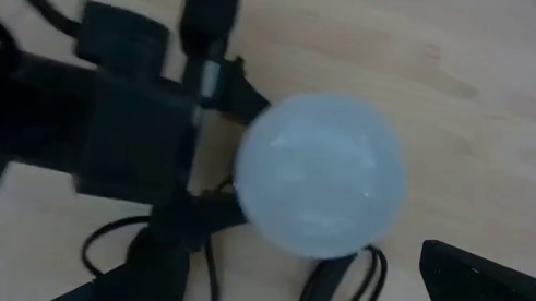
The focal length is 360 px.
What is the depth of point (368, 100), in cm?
24.1
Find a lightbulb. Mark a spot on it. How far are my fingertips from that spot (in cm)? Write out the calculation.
Where the fingertips would meet: at (306, 248), depth ≈ 10.9 cm
Lightbulb: at (320, 170), depth ≈ 11.8 cm
Forward = object depth - fingertip depth = 11.8 - 10.9 = 0.9 cm
Right of the fingertips ≈ 0.6 cm
Down from the fingertips ≈ -2.4 cm
Total distance = √(forward² + right² + down²) = √(0.9² + 0.6² + (-2.4)²) = 2.6 cm
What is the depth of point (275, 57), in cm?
24.8
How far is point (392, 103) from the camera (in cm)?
23.9
